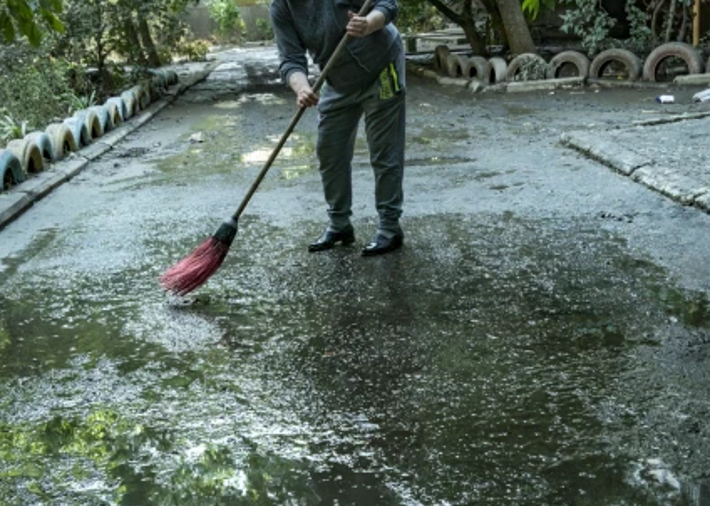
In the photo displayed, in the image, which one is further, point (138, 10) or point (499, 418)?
point (138, 10)

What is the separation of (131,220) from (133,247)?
37.0 inches

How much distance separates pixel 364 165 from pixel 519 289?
4.39 meters

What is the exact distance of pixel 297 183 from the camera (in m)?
8.80

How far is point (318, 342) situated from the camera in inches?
183

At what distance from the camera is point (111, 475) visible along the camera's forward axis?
3.45 m

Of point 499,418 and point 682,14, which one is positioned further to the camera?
point 682,14

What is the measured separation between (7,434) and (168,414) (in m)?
0.60

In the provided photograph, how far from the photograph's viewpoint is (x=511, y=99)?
14629mm

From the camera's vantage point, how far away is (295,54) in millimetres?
6207

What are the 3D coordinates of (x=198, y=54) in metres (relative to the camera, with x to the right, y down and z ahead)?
(-4.68, -5.93, 30.81)

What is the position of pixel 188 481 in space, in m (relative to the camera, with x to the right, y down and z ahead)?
(-0.55, 0.75, 3.36)

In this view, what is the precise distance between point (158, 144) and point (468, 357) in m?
8.72

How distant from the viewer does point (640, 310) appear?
4778 millimetres

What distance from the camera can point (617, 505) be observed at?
2.98 meters

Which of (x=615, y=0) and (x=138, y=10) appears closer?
(x=138, y=10)

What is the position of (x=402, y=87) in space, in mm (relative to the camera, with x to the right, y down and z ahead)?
(288, -989, 6132)

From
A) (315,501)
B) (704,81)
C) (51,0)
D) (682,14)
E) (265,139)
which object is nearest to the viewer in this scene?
(315,501)

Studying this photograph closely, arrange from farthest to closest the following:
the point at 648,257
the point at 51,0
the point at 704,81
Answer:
the point at 704,81
the point at 648,257
the point at 51,0

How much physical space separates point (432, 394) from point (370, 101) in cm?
264

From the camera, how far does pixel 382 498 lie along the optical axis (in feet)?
10.3

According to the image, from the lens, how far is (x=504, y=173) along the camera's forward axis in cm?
862

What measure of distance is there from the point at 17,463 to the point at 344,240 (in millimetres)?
3171
